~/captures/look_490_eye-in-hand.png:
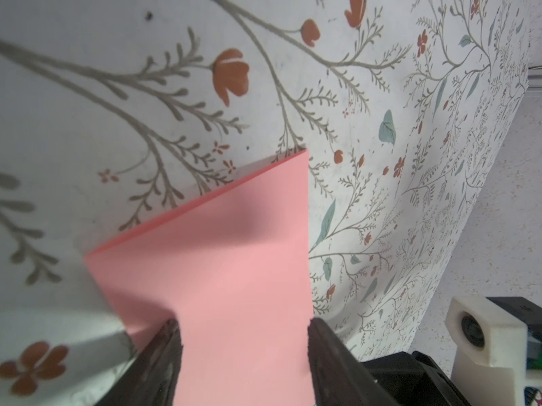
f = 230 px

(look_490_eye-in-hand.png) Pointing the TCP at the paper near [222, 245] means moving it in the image up.
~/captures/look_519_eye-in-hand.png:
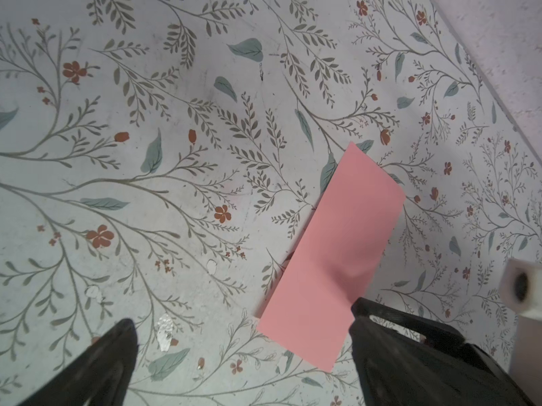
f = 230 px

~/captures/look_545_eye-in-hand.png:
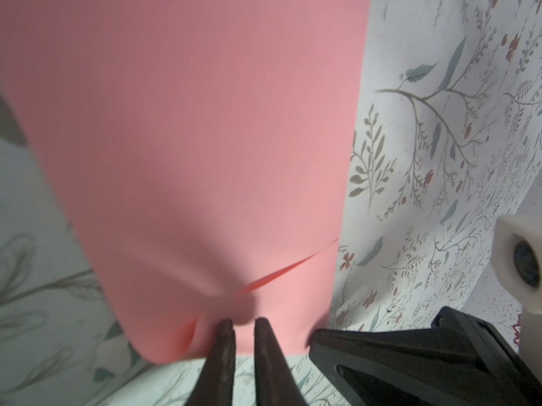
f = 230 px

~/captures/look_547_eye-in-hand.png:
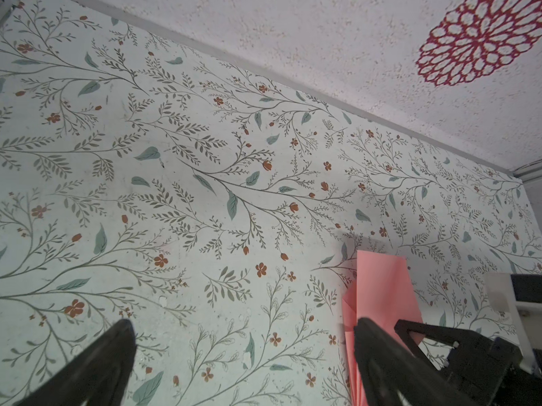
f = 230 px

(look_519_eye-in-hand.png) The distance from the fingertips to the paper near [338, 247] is 6.8 inches.
